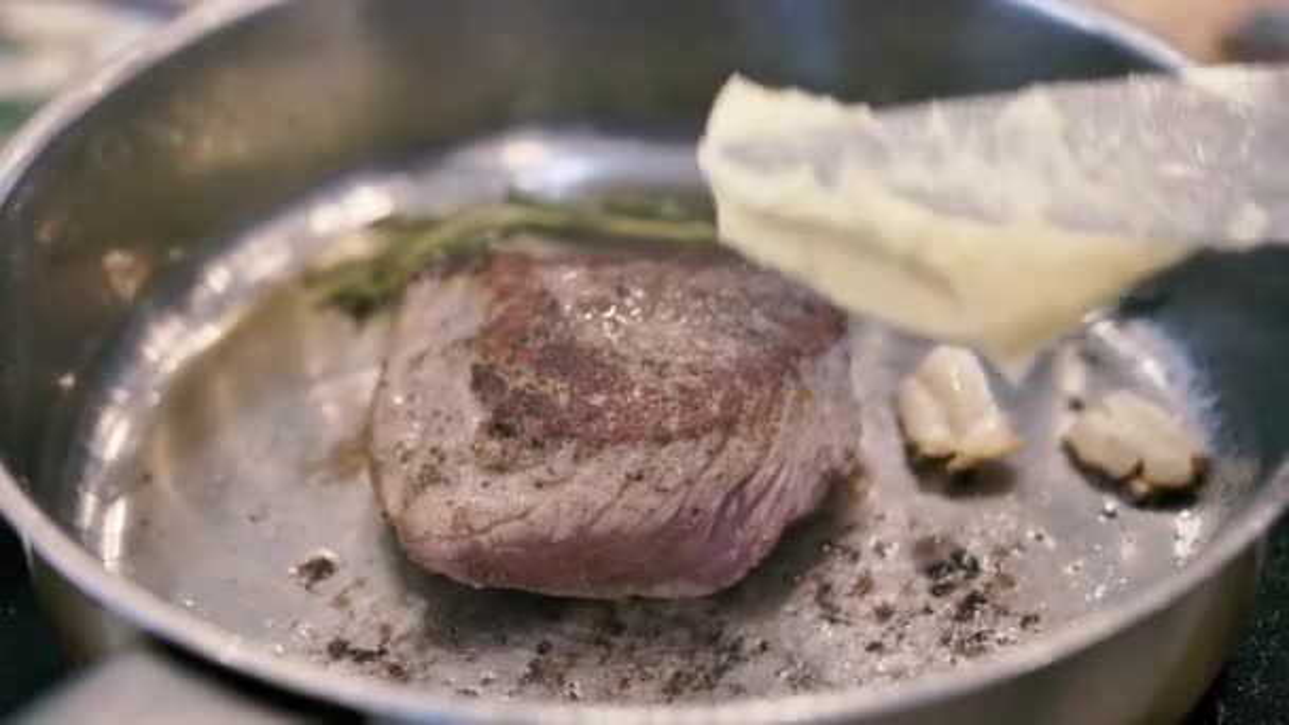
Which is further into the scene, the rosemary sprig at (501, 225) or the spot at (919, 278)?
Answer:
the rosemary sprig at (501, 225)
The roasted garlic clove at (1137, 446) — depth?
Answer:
48.4 cm
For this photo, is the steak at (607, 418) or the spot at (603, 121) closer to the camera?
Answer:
the steak at (607, 418)
